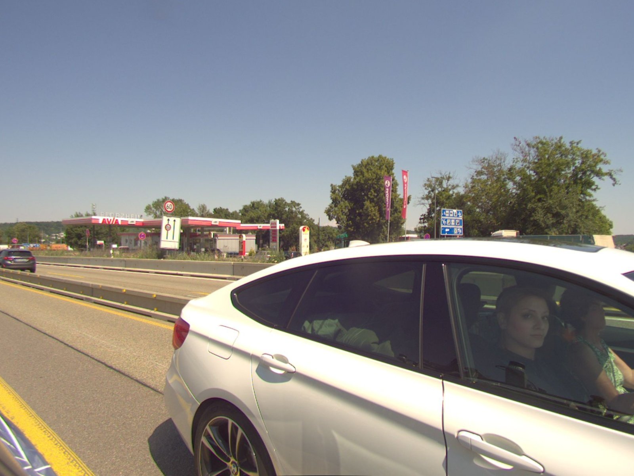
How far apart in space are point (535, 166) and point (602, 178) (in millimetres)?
12235

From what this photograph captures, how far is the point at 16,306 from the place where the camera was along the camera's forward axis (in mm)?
9976

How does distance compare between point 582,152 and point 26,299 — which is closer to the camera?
point 26,299

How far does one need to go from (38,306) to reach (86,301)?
109cm

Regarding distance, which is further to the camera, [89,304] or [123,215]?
[123,215]

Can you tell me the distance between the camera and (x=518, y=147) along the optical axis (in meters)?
49.2

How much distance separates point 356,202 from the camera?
40488mm

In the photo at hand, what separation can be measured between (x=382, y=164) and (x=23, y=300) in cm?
3330

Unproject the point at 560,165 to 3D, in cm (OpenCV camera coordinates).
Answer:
(2585, -743, 4133)

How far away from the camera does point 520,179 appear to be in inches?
1707

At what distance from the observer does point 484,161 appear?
168ft

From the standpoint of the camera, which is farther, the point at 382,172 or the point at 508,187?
the point at 508,187

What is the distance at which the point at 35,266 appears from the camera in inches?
916

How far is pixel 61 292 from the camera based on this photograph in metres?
12.3

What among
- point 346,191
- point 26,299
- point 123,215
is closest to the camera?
point 26,299

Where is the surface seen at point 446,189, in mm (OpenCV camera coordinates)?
(18398, -6641, 55544)

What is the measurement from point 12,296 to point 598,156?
2188 inches

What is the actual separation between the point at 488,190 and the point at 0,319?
44935mm

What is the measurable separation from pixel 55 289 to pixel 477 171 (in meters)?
47.7

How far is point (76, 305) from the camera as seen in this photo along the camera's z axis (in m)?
10.3

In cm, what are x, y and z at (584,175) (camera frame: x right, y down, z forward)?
(3282, -739, 4778)

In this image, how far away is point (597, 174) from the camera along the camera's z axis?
147ft

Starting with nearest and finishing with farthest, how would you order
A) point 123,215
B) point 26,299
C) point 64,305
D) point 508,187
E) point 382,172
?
point 64,305 < point 26,299 < point 382,172 < point 508,187 < point 123,215
